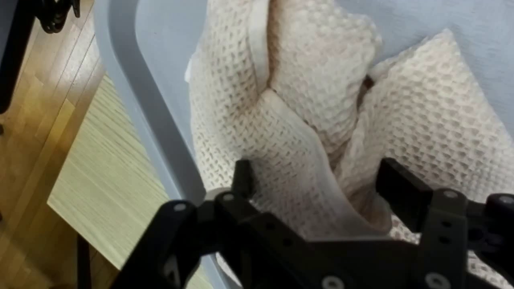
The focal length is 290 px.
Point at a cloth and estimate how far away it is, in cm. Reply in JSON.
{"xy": [282, 57], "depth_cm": 13.6}
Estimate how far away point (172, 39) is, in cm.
19.0
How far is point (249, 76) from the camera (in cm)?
13.5
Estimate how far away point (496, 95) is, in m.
0.144
